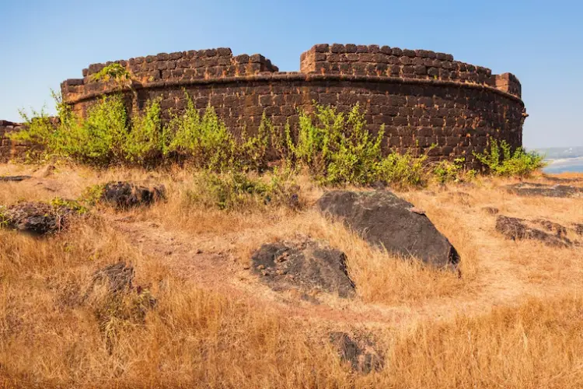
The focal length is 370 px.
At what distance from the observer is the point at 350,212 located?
4.97 m

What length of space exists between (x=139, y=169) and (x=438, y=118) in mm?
7190

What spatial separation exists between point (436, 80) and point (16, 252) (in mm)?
8881

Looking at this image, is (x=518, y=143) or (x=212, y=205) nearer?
(x=212, y=205)

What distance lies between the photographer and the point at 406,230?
4484 millimetres

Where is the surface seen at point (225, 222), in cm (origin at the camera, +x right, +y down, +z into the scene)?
(-90, 39, 501)

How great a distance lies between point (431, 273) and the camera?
3.90 m

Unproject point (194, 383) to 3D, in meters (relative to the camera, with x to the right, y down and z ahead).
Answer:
(-0.59, 1.15, 2.22)

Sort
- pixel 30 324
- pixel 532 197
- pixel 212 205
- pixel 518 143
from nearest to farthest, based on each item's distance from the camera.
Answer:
pixel 30 324 → pixel 212 205 → pixel 532 197 → pixel 518 143

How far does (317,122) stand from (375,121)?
139cm

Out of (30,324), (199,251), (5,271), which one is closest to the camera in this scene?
(30,324)

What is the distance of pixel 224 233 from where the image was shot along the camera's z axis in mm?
4844

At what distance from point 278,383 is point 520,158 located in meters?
10.9

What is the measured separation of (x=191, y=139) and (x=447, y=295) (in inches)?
239

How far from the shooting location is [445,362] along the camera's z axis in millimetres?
2369

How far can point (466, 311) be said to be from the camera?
10.6 ft

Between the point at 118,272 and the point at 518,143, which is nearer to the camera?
the point at 118,272

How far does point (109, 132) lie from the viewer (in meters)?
8.02

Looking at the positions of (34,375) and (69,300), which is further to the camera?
(69,300)

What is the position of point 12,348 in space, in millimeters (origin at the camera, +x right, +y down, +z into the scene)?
(-1853, 1023, 2426)

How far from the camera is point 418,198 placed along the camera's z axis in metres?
6.90

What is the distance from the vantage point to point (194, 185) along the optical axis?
19.3 ft

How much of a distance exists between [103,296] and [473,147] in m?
9.47
